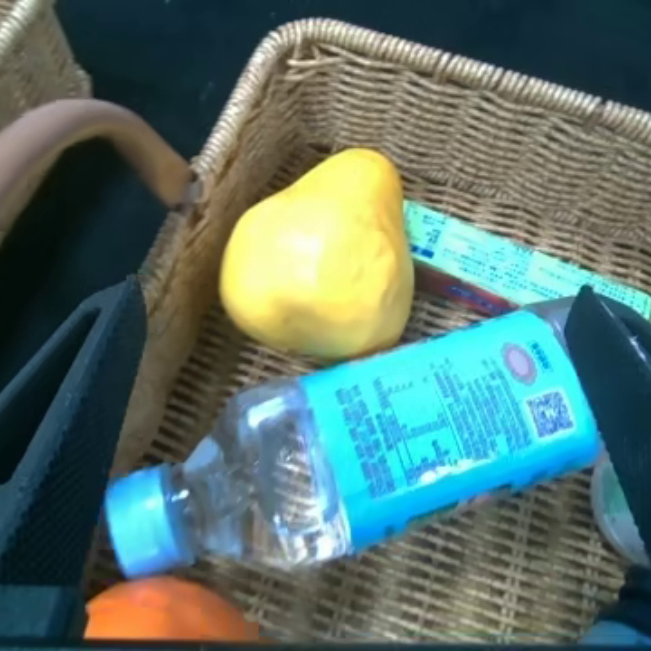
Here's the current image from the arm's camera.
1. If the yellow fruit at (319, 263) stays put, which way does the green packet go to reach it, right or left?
left
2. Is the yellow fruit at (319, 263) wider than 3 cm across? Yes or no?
yes
